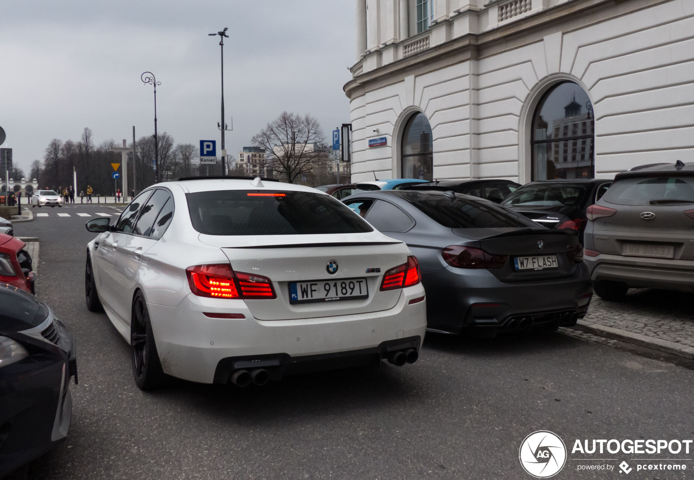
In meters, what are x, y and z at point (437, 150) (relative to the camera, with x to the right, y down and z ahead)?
(3.21, -3.19, 21.97)

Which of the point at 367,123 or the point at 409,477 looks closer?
the point at 409,477

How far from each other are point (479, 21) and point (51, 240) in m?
14.5

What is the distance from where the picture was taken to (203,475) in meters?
2.90

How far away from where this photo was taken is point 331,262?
142 inches

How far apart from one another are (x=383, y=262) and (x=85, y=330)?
11.3 ft

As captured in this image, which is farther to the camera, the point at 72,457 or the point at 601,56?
the point at 601,56

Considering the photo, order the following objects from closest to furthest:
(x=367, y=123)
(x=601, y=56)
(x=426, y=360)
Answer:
1. (x=426, y=360)
2. (x=601, y=56)
3. (x=367, y=123)

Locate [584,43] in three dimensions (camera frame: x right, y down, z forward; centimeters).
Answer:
(627, -518, 1625)

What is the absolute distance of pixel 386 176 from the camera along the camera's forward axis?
25188 mm

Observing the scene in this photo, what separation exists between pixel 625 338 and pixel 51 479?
15.6ft

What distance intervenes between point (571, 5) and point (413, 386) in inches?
587

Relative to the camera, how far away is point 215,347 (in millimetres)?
3373

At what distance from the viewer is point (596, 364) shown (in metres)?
4.82

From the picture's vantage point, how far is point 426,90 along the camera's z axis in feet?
73.0

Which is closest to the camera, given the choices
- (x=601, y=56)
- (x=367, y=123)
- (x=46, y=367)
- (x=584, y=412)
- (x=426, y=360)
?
(x=46, y=367)

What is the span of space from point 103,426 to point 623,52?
15349mm

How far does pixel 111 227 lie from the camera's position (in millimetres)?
5832

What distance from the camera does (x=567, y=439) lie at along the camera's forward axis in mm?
3350

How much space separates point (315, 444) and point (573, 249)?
10.4ft

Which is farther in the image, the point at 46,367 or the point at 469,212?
the point at 469,212

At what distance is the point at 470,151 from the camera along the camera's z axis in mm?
20266

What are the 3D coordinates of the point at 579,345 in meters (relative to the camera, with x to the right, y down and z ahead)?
(2.05, 0.93, 5.43)
